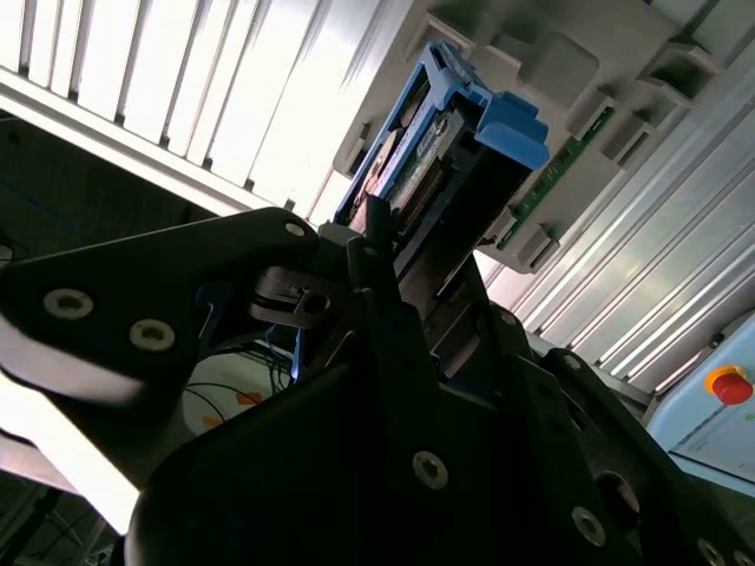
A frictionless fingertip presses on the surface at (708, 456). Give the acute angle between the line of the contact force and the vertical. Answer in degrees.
5
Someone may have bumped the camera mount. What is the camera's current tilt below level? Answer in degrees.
58
